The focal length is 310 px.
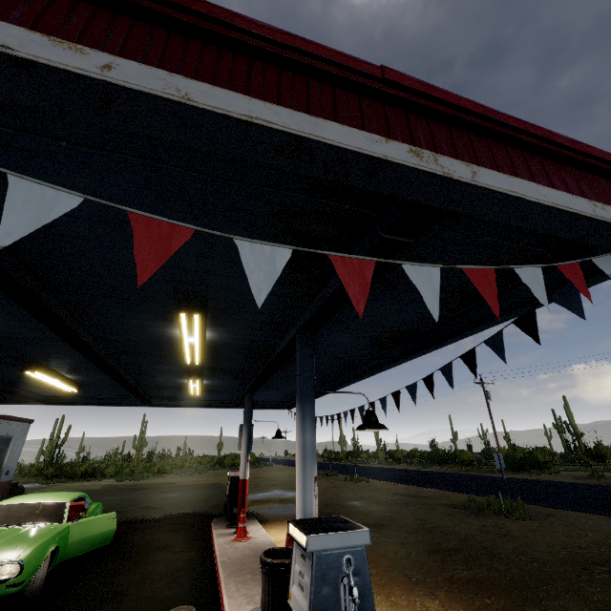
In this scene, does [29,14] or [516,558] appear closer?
[29,14]

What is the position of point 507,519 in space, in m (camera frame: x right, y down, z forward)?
(6.19, 6.57, 9.37)

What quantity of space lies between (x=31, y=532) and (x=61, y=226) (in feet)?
22.8

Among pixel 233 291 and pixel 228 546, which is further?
pixel 228 546

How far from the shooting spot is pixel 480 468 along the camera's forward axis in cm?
2725

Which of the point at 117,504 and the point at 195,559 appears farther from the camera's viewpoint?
the point at 117,504

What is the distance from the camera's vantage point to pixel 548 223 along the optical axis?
2.35m

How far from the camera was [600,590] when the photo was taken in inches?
196

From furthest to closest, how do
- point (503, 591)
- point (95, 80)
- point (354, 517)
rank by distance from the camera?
point (354, 517) > point (503, 591) > point (95, 80)

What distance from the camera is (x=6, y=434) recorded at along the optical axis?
1741cm

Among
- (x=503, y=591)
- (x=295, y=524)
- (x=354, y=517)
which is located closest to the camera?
(x=295, y=524)

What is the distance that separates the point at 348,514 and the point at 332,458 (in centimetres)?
5018

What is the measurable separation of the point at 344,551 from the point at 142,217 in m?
3.21

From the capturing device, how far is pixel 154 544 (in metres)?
8.59

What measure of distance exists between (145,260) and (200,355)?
5238 millimetres

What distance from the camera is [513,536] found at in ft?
26.1

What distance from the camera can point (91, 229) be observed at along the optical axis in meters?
2.80

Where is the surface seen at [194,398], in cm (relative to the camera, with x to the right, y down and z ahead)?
(-461, 386, 1266)

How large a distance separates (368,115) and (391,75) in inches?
14.0

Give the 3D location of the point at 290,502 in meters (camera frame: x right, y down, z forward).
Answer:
(-0.70, 9.30, 14.41)

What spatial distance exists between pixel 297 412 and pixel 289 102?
3764 mm

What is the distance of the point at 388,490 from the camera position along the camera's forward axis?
16516 millimetres

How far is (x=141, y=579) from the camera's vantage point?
250 inches
